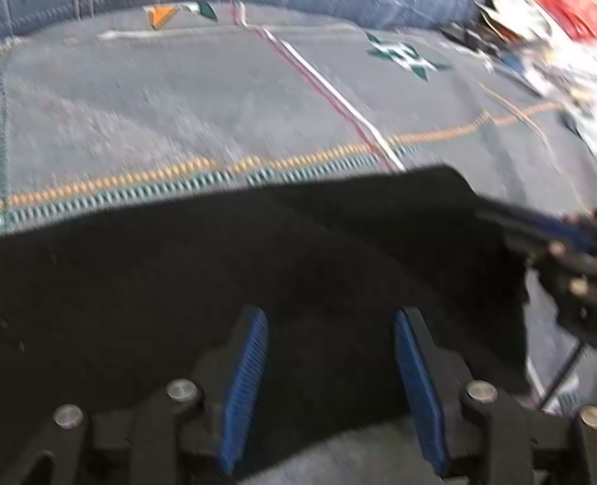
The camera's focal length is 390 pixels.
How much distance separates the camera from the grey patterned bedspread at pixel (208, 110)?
22.6 cm
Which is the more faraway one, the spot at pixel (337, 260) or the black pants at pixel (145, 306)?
The spot at pixel (337, 260)
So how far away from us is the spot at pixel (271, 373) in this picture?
14.8 cm
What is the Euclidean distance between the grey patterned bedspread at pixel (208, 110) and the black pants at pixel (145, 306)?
13.4 cm
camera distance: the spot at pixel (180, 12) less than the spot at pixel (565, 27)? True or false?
True
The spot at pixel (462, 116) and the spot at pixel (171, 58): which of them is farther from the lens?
The spot at pixel (462, 116)
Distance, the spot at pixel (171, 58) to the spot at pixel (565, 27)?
66.2 cm
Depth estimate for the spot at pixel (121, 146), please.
18.7 cm
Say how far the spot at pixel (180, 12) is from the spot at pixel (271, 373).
33.7 cm
